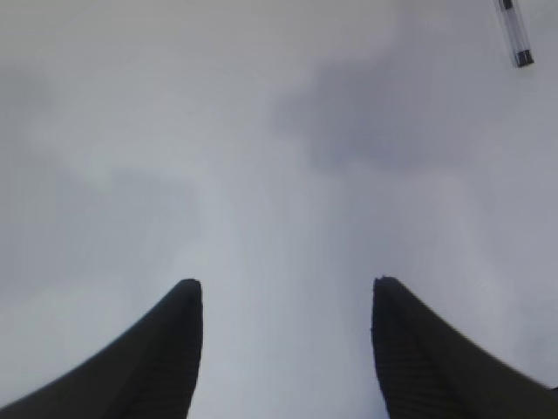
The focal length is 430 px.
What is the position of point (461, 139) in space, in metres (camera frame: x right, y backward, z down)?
(0.114, -0.270, -0.035)

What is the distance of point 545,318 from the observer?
0.880ft

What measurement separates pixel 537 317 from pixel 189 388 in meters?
0.24

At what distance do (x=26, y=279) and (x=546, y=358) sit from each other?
326mm

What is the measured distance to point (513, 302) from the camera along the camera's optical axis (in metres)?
0.27

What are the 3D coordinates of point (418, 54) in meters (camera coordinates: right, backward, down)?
(0.087, -0.271, -0.088)

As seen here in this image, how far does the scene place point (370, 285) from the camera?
0.27 m

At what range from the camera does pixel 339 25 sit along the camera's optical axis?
0.27 metres

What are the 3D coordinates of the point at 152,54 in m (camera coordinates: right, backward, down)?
(-0.080, -0.272, -0.088)

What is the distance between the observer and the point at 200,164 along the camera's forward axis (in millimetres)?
270

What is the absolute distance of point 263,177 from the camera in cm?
27.0

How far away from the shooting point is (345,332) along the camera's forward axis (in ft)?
0.88

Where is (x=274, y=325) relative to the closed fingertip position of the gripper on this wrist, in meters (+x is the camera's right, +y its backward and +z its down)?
(-0.006, -0.148, 0.050)

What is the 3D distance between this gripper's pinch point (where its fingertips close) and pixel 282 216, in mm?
150

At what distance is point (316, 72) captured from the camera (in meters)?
0.27

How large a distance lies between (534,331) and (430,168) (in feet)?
0.39

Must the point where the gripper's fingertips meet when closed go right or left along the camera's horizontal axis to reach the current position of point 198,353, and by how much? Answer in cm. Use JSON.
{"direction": "left", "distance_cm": 2.4}

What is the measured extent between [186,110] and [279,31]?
77 millimetres

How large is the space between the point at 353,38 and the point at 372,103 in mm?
42

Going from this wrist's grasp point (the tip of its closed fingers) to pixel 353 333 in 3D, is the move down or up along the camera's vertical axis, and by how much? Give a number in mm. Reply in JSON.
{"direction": "down", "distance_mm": 54}

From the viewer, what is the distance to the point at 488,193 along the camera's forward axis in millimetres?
269

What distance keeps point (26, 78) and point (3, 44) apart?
26mm
